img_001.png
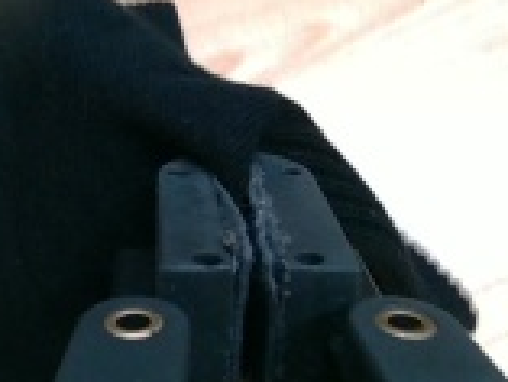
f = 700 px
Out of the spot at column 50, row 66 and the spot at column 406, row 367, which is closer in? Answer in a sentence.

The spot at column 406, row 367 sits closer.

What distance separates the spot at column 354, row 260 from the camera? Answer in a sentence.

I'd estimate 85 mm.

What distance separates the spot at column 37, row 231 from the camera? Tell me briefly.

Around 140 mm.

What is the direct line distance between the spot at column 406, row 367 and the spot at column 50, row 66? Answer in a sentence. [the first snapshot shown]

My estimate is 105 mm.

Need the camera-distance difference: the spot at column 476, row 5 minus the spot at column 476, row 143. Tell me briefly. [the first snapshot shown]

Around 41 mm, I think.

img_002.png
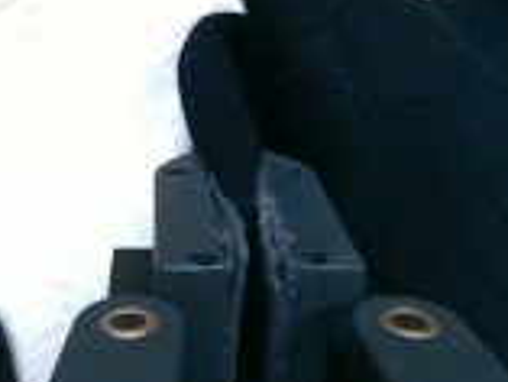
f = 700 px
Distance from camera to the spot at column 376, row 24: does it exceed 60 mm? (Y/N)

Y

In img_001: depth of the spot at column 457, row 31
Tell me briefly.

Looks like 269 mm.

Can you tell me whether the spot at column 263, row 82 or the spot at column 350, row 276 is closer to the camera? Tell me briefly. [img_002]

Closer: the spot at column 350, row 276

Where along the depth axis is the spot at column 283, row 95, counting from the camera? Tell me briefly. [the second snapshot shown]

Roughly 106 mm.

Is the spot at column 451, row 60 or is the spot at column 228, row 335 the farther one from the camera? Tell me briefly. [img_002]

Looks like the spot at column 451, row 60.

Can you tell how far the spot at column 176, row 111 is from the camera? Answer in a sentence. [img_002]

It's roughly 118 mm from the lens.

